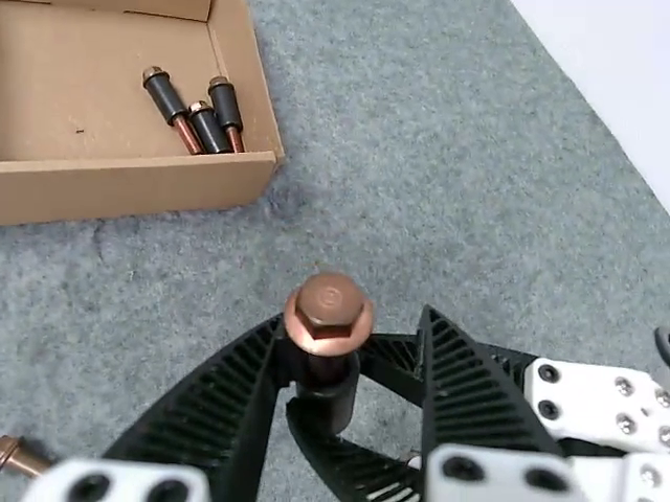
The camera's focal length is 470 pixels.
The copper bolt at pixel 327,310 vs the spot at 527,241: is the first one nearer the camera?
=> Yes.
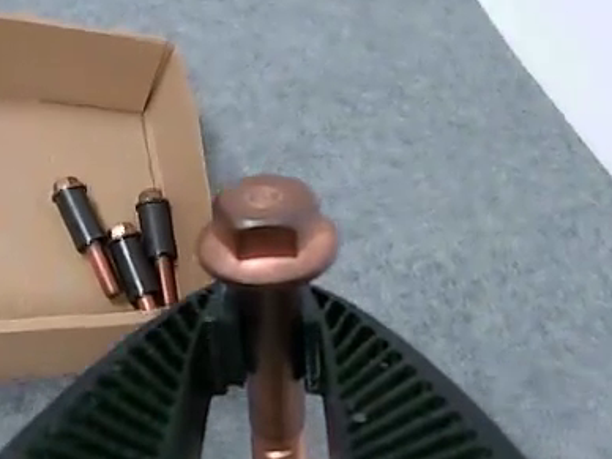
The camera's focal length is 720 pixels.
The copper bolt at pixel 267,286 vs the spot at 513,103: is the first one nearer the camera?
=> Yes.
